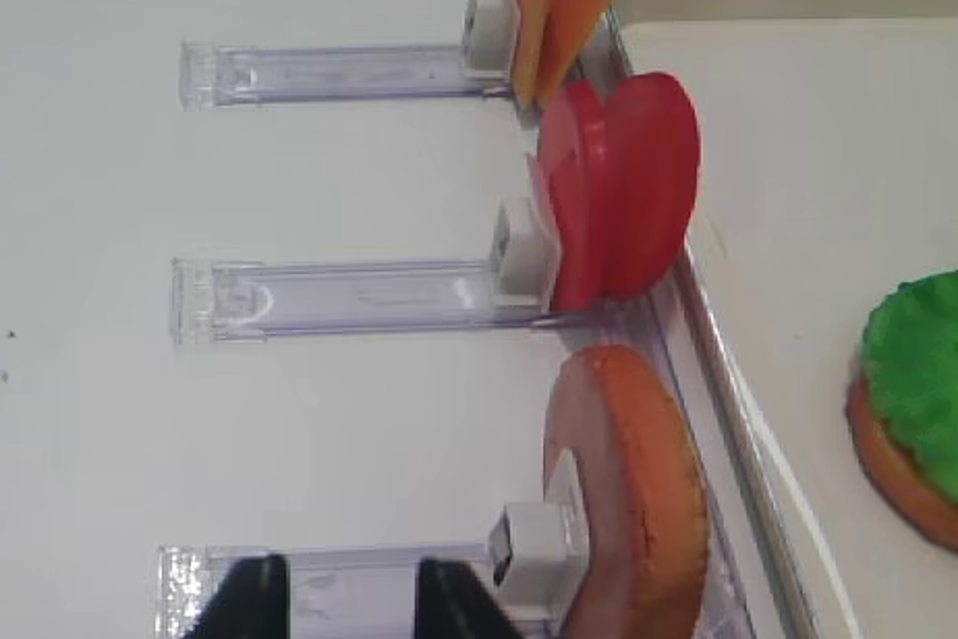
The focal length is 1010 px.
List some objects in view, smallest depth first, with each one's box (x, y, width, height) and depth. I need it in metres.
- red toy tomato slice: [601, 73, 100, 226]; 0.347 m
- red toy tomato slice: [539, 83, 71, 228]; 0.351 m
- clear plastic rail: [170, 259, 392, 85]; 0.402 m
- clear plastic rail: [178, 44, 330, 66]; 0.483 m

